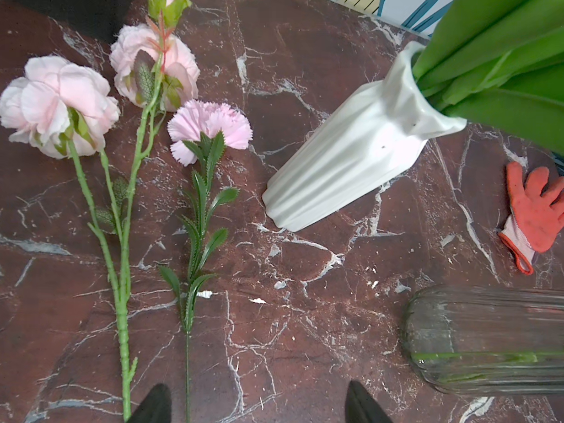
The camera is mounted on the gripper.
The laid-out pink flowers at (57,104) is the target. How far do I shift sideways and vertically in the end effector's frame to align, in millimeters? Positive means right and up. (-141, 59)
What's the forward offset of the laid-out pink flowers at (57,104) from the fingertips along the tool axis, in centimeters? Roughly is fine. 17
